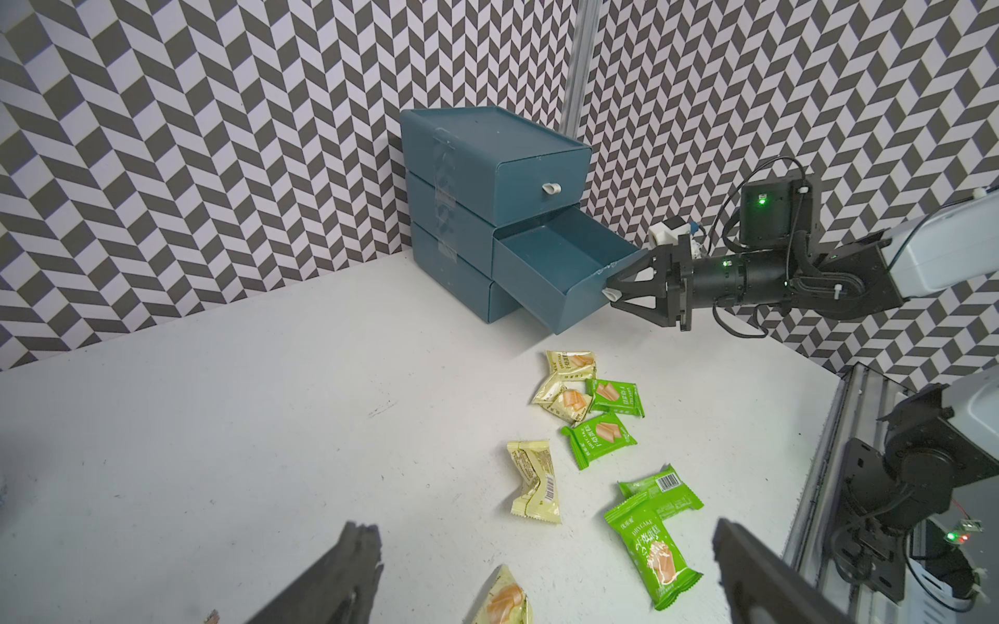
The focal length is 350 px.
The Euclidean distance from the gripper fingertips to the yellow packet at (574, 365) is 40.7 centimetres.
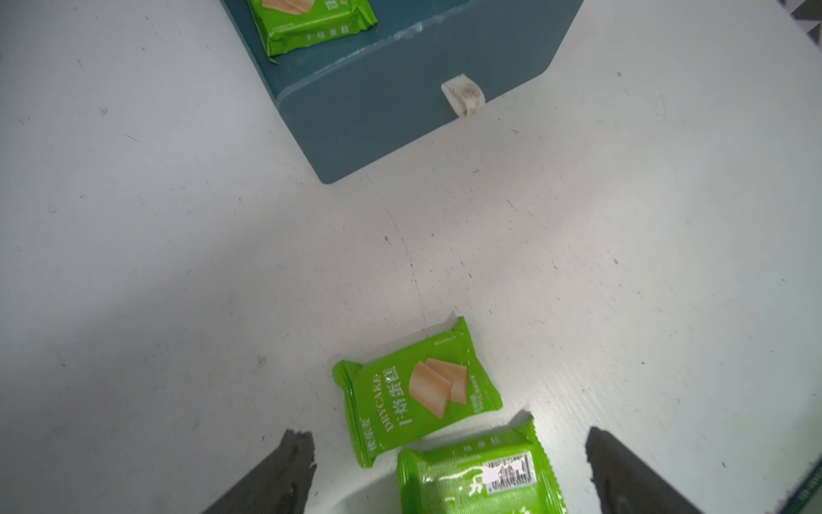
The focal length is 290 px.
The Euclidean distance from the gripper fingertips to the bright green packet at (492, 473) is 7.8 centimetres.
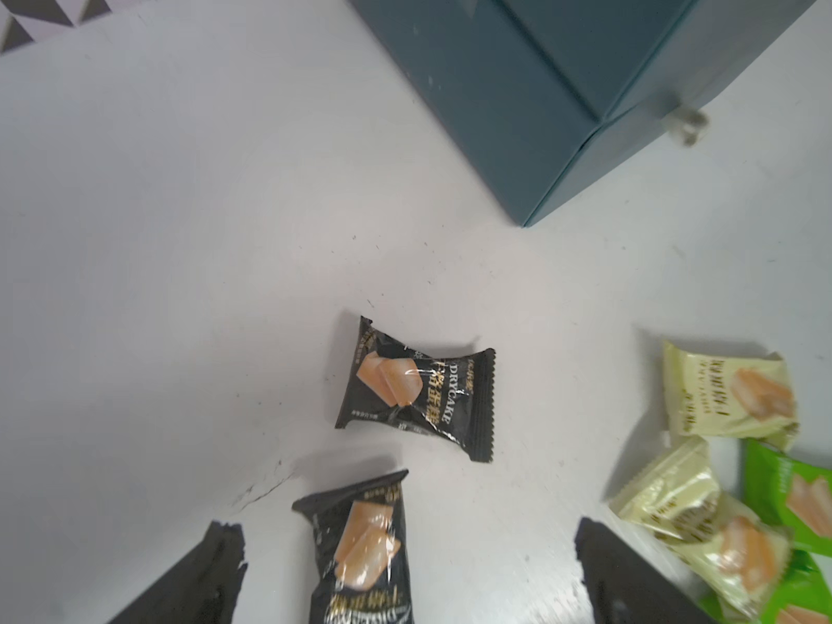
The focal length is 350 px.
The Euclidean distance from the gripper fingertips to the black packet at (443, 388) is 10.0 centimetres.
